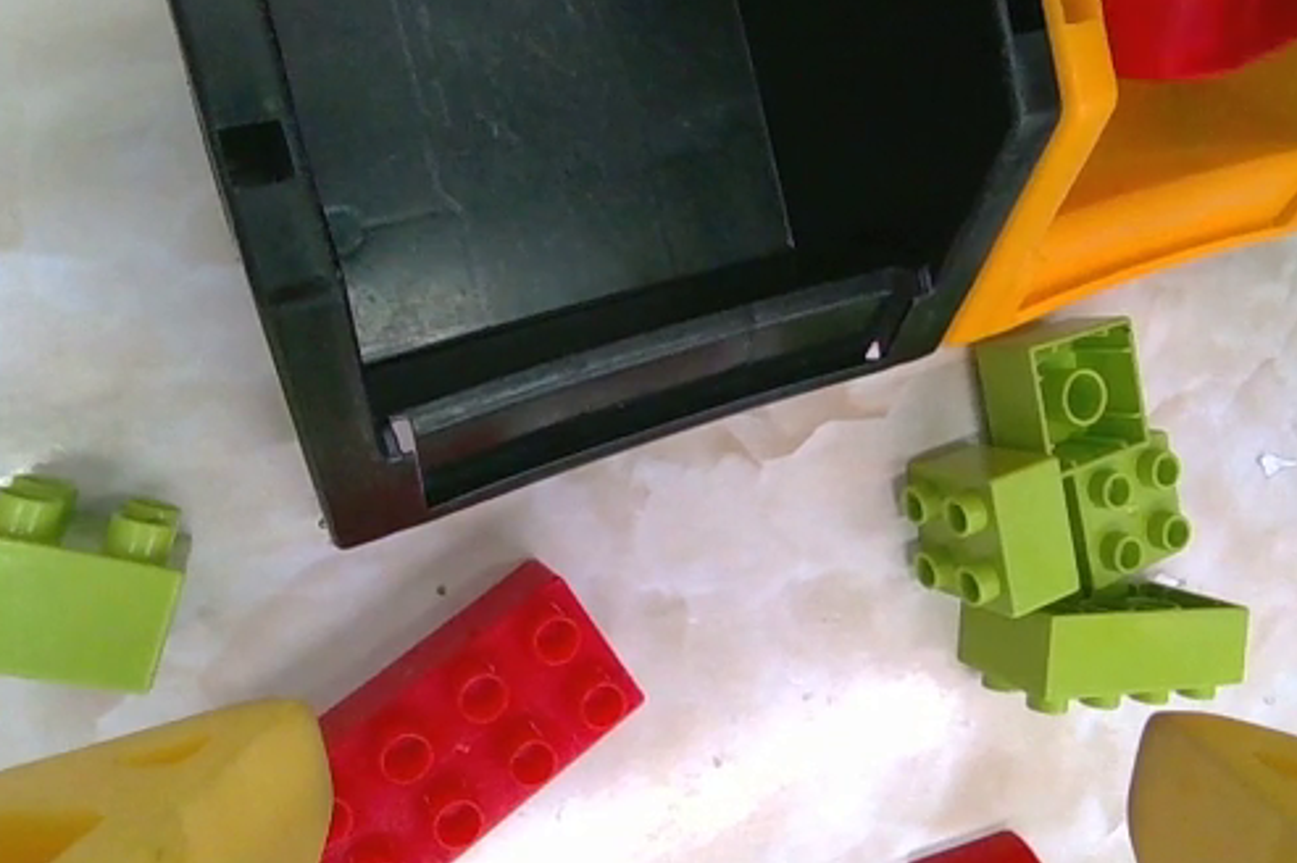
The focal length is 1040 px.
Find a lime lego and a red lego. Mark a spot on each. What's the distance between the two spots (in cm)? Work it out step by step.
Lime lego: pixel (46, 585), depth ≈ 14.8 cm
Red lego: pixel (464, 743), depth ≈ 18.7 cm
Difference across the image ≈ 6.2 cm
Depth difference = 18.7 − 14.8 = 3.9 cm
Total distance = √(difference across the image² + depth difference²) = √(6.2² + 3.9²) = 7.3 cm
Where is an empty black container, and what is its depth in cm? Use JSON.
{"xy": [295, 246], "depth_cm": 11.7}
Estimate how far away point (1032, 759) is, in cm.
26.7
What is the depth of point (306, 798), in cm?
9.1
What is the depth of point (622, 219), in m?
0.212
